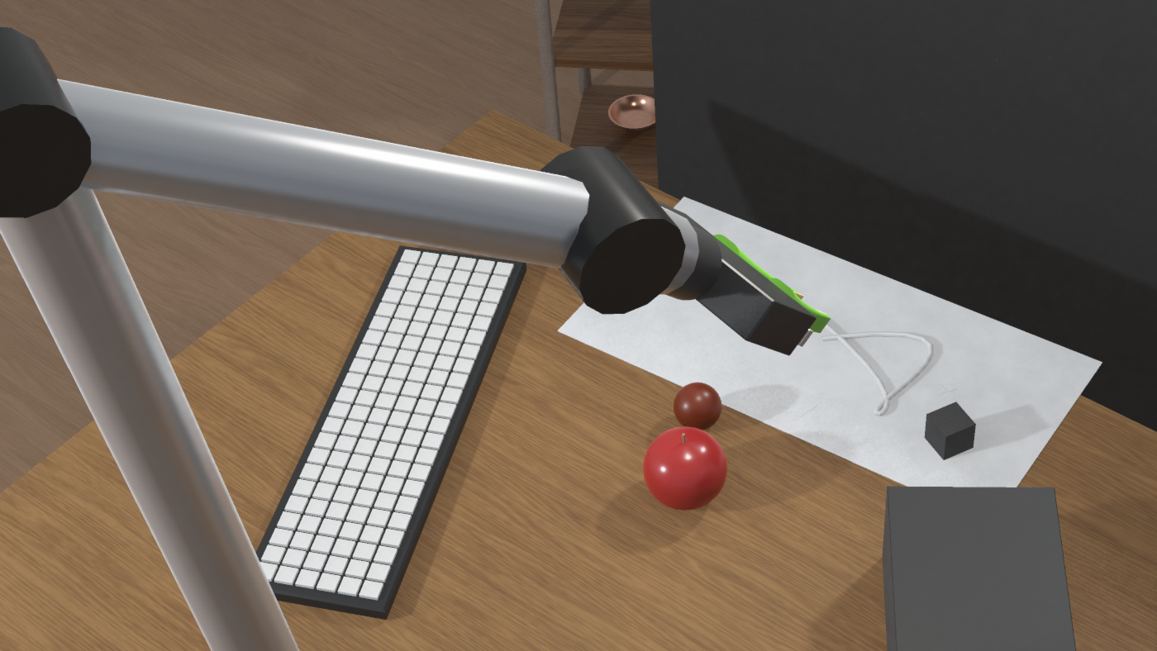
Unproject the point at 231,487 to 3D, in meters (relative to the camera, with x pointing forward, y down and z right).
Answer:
(1.832, 0.145, -0.309)

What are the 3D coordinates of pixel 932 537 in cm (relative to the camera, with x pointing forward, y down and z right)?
(162.6, 16.8, 28.0)

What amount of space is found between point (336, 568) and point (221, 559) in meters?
0.484

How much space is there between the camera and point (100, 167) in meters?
1.024

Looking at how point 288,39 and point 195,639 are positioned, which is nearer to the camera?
point 195,639

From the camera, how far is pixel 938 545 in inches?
63.77

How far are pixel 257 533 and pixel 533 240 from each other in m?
0.746

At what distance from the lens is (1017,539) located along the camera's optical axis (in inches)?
63.74

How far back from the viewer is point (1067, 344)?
224.7cm

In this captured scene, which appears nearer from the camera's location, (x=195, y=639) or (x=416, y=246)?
(x=195, y=639)

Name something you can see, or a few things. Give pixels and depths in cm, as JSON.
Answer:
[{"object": "block", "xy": [949, 430], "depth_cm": 178.6}, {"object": "keyboard", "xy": [388, 432], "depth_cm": 184.5}]

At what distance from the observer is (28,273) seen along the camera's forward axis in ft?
3.515

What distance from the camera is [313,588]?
5.666 feet

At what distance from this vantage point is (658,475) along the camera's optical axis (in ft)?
5.725

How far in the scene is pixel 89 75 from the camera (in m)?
3.364

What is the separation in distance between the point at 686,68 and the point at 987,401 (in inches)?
27.70

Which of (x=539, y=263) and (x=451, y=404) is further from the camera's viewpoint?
(x=451, y=404)

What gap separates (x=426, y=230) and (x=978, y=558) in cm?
68.0
